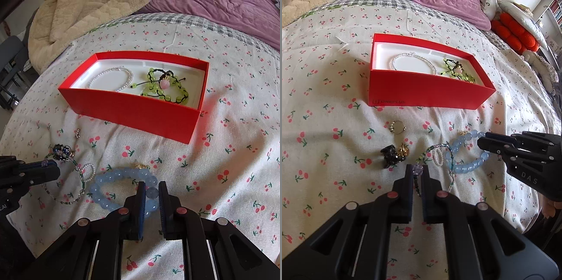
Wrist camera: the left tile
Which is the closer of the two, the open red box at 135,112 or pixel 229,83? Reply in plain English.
Comparing the open red box at 135,112 with pixel 229,83, the nearer to the camera is the open red box at 135,112.
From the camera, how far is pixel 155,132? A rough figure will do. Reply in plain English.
The z-distance from the camera to pixel 155,132 is 15 cm.
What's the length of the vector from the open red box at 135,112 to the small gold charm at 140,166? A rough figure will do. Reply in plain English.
distance from the open red box at 135,112 to the small gold charm at 140,166 is roughly 6 cm
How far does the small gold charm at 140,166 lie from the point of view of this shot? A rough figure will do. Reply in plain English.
The camera sees the small gold charm at 140,166 at a depth of 14 cm.
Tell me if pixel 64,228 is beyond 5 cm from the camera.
yes
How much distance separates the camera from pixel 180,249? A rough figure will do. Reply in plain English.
The z-distance from the camera to pixel 180,249 is 9 cm.
